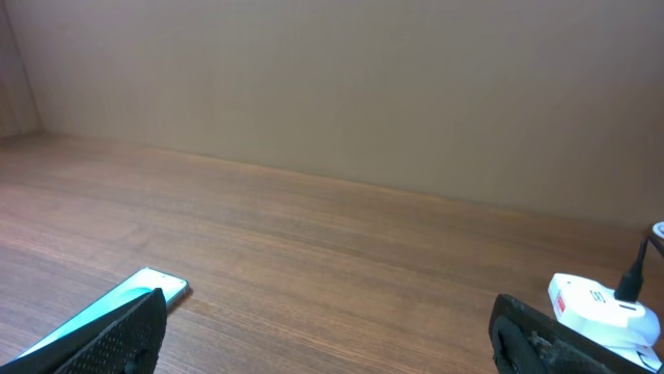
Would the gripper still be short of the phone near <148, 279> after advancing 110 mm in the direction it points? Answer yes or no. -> yes
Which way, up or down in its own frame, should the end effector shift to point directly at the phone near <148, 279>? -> down
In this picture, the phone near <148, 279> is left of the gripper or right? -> left
